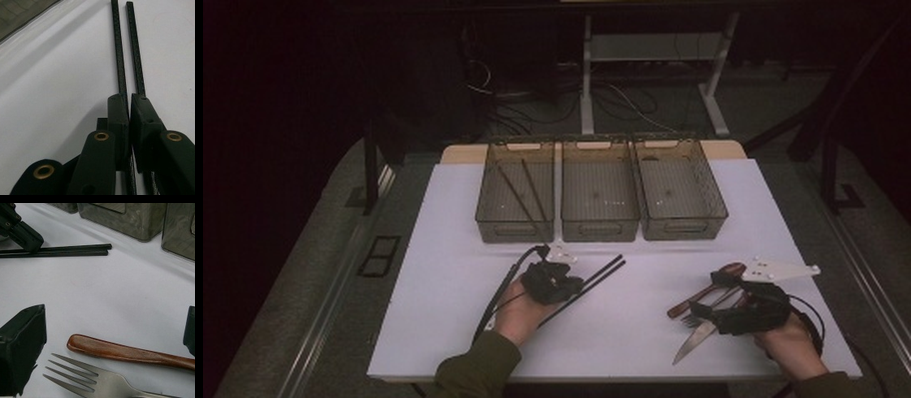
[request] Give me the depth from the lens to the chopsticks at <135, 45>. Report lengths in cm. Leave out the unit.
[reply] 13.7
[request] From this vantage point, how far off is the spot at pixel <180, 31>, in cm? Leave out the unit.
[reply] 14.8
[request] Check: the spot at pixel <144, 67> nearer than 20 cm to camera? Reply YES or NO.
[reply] YES
